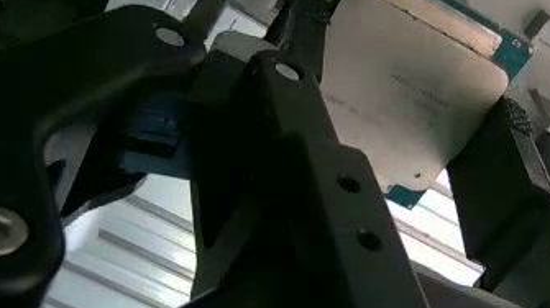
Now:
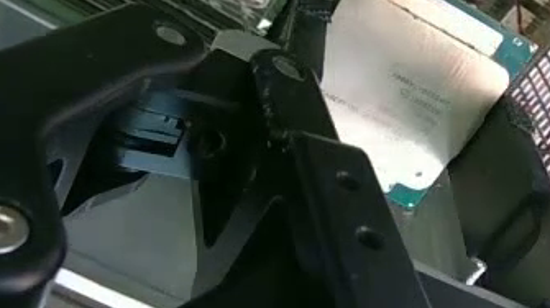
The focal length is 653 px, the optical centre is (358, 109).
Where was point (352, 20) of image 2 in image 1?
moved
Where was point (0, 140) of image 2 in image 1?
on the gripper
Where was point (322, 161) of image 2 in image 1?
on the gripper
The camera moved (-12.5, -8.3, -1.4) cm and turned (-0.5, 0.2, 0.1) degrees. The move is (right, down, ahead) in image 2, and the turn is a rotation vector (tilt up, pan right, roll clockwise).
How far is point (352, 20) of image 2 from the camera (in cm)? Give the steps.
In image 1: it moved, so can't triangulate
Depth by eye ≈ 14.0 cm
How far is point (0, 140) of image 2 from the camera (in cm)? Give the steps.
In image 1: it moves with the camera, so can't triangulate
Depth by eye ≈ 7.4 cm
